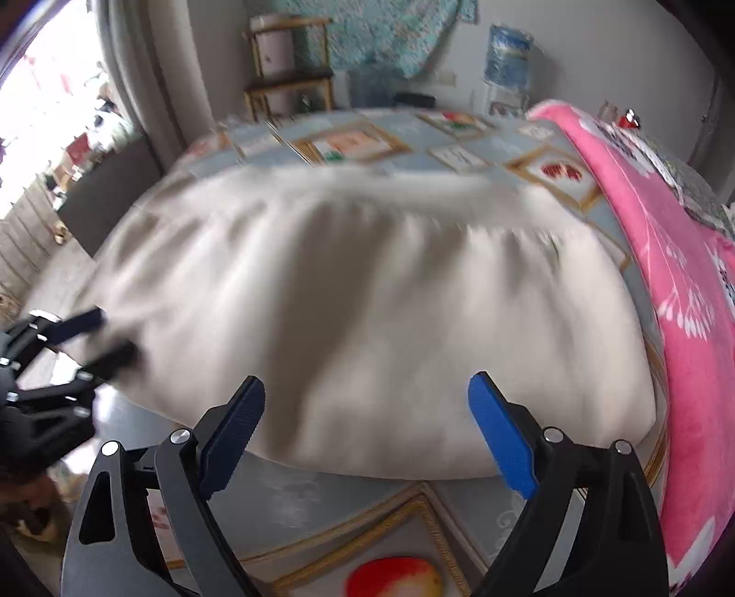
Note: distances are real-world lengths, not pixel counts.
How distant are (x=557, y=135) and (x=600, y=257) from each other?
36.4 cm

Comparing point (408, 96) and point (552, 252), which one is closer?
point (552, 252)

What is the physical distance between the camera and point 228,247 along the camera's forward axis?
0.19 meters

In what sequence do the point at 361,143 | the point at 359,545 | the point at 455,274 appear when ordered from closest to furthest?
1. the point at 359,545
2. the point at 455,274
3. the point at 361,143

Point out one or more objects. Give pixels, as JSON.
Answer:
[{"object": "pink blanket", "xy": [679, 284]}]

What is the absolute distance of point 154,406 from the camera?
0.419 feet

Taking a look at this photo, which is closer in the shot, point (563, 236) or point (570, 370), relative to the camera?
point (570, 370)

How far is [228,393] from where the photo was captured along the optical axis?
12.6 centimetres

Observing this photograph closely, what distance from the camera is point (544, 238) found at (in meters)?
0.20

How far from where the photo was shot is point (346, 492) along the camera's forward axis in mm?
134

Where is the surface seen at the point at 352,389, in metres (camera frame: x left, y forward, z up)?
(0.006, 0.137, -0.044)

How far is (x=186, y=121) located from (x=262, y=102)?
0.49m

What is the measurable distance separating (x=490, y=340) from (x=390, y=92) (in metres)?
1.78

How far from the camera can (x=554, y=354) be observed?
0.453ft

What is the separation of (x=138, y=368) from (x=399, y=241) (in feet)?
0.64

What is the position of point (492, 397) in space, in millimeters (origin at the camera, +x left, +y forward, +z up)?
(-45, 89, -34)

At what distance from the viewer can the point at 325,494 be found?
133mm

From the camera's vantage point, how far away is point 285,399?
126 mm
